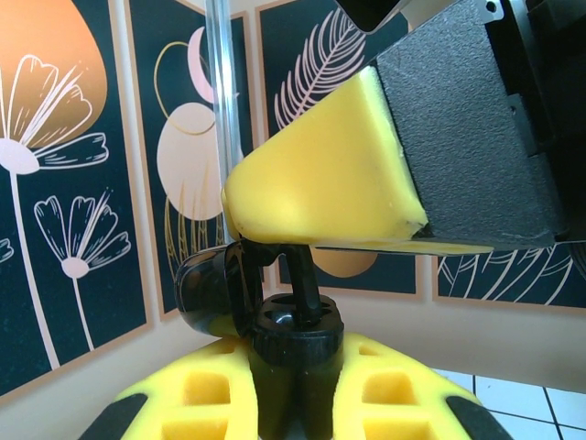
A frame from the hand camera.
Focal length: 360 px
Q1. please estimate depth for the black earbud near (214, 293)
1: 0.091 metres
2: 0.155 metres
A1. 1

Q2. Next: depth of the spot at pixel (320, 91) minus depth of the spot at pixel (133, 19).
1: 0.117 metres
2: 0.229 metres
A2. 1

Q3. Compute the depth of the spot at pixel (301, 409) in camera coordinates.
1: 0.021 metres
2: 0.041 metres
3: 0.010 metres
4: 0.081 metres
A3. 4

Q4. what depth is the spot at pixel (493, 156) at
1: 0.075 metres
2: 0.126 metres
A4. 1

Q5. The spot at pixel (320, 357) is it farther from camera than the spot at pixel (154, 182)?
1: Yes
2: No
A5. 2

Q6. Please tell me the depth of the spot at pixel (383, 379) as seen from the camera.
1: 0.200 metres
2: 0.127 metres
3: 0.081 metres
A6. 3

Q7. Between the black earbud near (214, 293) and the spot at pixel (320, 91), how far is it?
1: 0.480 metres
2: 0.721 metres
A7. 2

